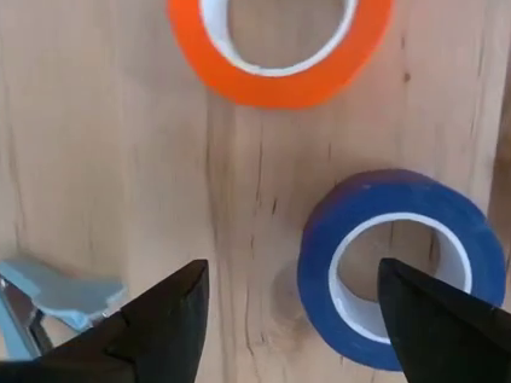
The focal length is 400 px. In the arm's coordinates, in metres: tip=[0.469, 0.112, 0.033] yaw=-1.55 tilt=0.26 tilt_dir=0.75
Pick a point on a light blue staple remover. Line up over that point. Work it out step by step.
Light blue staple remover: at (50, 306)
Going straight down, the gripper lands at: (303, 262)
Error right in the picture: about -0.088 m
Error up in the picture: about -0.021 m
Picture right, in the arm's axes = (cos(yaw), sin(yaw)) = (cos(-1.55), sin(-1.55)) = (0.021, -1.000)
Picture up, in the arm's axes = (-sin(yaw), cos(yaw)) = (1.000, 0.021)
Move = error right * picture right + error up * picture up = -0.088 * (0.021, -1.000) + (-0.021) * (1.000, 0.021) = (-0.023, 0.088) m
Target = tip + move = (0.469, 0.112) + (-0.023, 0.088) = (0.446, 0.200) m
Length of the move = sqrt((-0.023)^2 + 0.088^2) = 0.091 m
Lined up to begin with (within 0.02 m)? 0.091 >= 0.02, so no
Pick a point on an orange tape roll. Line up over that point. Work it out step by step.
Orange tape roll: at (279, 44)
Going straight down, the gripper lands at: (303, 262)
Error right in the picture: about -0.011 m
Error up in the picture: about 0.068 m
Picture right, in the arm's axes = (cos(yaw), sin(yaw)) = (cos(-1.55), sin(-1.55)) = (0.021, -1.000)
Picture up, in the arm's axes = (-sin(yaw), cos(yaw)) = (1.000, 0.021)
Move = error right * picture right + error up * picture up = -0.011 * (0.021, -1.000) + 0.068 * (1.000, 0.021) = (0.068, 0.012) m
Target = tip + move = (0.469, 0.112) + (0.068, 0.012) = (0.537, 0.124) m
Length of the move = sqrt(0.068^2 + 0.012^2) = 0.069 m
Lined up to begin with (within 0.02 m)? 0.069 >= 0.02, so no
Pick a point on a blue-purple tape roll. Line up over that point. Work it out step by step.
Blue-purple tape roll: at (323, 257)
Going straight down, the gripper lands at: (303, 262)
Error right in the picture: about 0.006 m
Error up in the picture: about 0.001 m
Picture right, in the arm's axes = (cos(yaw), sin(yaw)) = (cos(-1.55), sin(-1.55)) = (0.021, -1.000)
Picture up, in the arm's axes = (-sin(yaw), cos(yaw)) = (1.000, 0.021)
Move = error right * picture right + error up * picture up = 0.006 * (0.021, -1.000) + 0.001 * (1.000, 0.021) = (0.001, -0.006) m
Target = tip + move = (0.469, 0.112) + (0.001, -0.006) = (0.470, 0.106) m
Length of the move = sqrt(0.001^2 + (-0.006)^2) = 0.006 m
Lined up to begin with (within 0.02 m)? 0.006 < 0.02, so yes
